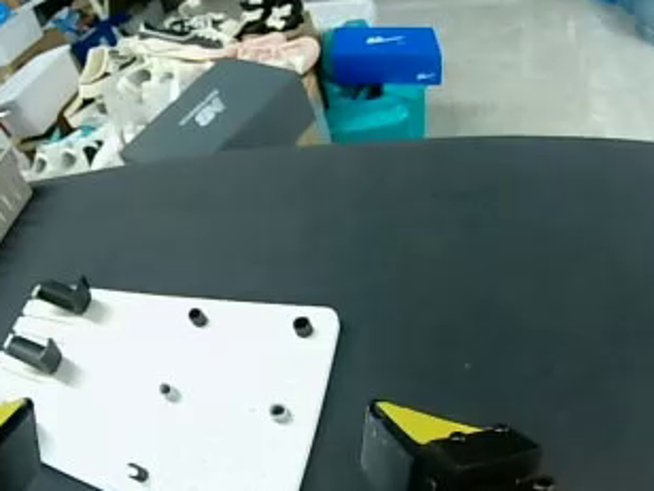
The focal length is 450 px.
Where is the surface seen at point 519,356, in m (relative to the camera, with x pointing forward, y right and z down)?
(0.265, 0.127, 0.068)

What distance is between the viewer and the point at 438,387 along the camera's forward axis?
0.27m

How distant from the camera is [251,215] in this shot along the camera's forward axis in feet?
1.29

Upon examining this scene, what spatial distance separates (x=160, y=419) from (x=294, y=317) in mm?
115

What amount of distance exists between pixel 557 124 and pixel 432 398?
1.65 metres

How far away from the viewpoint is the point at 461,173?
1.232 ft

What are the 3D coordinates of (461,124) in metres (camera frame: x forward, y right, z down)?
(1.659, 0.545, -0.457)

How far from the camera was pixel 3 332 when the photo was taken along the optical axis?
355 millimetres

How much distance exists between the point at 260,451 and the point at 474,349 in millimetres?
148

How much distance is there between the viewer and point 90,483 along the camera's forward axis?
249 millimetres

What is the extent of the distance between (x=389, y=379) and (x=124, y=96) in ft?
3.02

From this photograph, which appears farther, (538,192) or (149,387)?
(538,192)

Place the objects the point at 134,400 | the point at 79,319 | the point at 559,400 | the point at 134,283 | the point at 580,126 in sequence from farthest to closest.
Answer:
the point at 580,126, the point at 134,283, the point at 79,319, the point at 134,400, the point at 559,400

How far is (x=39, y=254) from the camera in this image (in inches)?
16.65

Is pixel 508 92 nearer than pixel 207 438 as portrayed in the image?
No

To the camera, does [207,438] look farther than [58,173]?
No

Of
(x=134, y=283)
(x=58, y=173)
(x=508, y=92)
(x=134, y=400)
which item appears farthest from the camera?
(x=508, y=92)

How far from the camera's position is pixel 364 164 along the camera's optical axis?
40.7 cm

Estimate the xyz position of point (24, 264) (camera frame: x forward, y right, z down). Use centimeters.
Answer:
(41.7, -33.4, 2.3)

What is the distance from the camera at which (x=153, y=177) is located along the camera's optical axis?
18.30 inches

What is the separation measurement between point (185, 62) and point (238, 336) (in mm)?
949

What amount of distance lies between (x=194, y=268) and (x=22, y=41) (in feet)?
8.86

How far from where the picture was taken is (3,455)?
7.1cm
